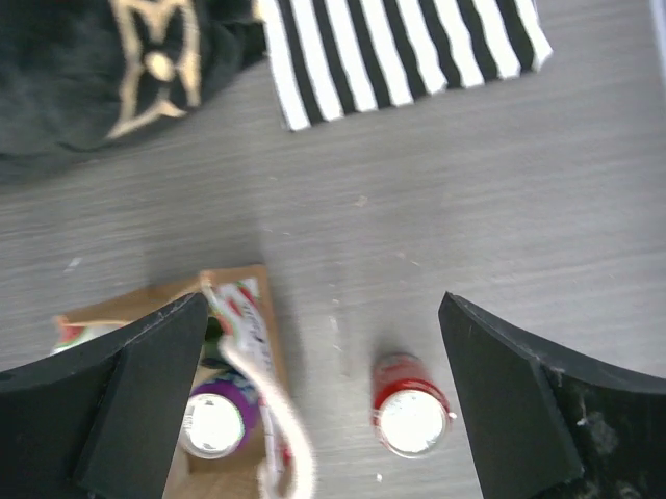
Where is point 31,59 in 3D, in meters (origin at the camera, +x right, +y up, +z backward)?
(-0.211, 0.139, -0.289)

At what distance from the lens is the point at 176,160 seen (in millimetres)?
465

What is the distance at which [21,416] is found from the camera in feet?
0.200

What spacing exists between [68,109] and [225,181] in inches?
6.52

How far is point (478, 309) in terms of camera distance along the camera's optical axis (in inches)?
4.97

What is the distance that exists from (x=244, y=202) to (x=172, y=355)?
35.3cm

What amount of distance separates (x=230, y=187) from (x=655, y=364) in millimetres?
485

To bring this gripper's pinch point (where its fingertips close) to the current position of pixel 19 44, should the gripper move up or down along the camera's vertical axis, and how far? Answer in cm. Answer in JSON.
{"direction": "up", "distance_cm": 16.3}

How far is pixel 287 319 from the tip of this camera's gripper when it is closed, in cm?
30.7

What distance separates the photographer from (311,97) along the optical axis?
17.24 inches

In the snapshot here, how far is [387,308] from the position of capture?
440 millimetres

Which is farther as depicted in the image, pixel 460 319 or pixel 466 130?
pixel 466 130

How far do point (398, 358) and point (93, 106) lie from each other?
1.191 ft

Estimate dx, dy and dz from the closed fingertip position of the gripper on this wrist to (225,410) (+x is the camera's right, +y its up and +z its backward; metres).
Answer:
(-0.082, -0.111, -0.185)

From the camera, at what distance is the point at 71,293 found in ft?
1.544

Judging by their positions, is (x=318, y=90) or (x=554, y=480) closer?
(x=554, y=480)

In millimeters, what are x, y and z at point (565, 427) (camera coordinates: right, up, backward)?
(42, -31, -71)

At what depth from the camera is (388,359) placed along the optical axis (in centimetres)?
42.4

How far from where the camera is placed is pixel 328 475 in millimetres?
439

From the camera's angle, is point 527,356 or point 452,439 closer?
point 527,356

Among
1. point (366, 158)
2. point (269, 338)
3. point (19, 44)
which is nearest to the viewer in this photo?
point (19, 44)

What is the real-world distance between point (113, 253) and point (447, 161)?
39.0cm

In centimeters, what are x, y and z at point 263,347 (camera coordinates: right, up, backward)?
(-5.7, -8.5, -37.0)

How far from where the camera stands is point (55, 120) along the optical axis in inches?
13.06

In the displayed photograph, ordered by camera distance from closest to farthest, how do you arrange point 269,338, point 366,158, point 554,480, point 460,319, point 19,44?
1. point 554,480
2. point 460,319
3. point 19,44
4. point 269,338
5. point 366,158

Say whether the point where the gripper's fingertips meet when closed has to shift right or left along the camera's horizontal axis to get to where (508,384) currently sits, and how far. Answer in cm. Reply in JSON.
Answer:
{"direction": "right", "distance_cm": 4.4}

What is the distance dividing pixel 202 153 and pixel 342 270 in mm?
208
